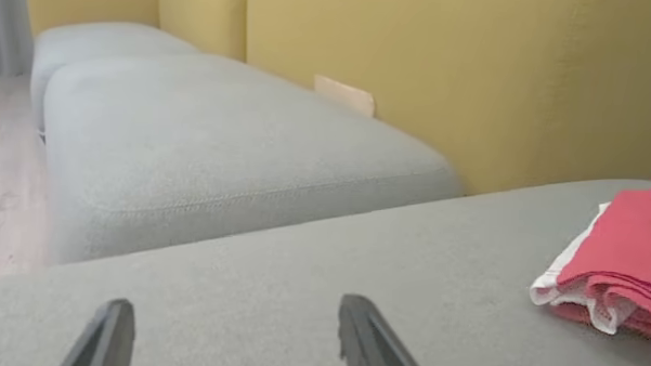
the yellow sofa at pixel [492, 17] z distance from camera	81 centimetres
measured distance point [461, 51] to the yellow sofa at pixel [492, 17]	7 centimetres
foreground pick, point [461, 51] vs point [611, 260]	Point [611, 260]
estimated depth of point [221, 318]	32 centimetres
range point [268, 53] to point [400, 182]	90 centimetres
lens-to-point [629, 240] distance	34 centimetres
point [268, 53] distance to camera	153 centimetres
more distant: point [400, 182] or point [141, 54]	Point [141, 54]
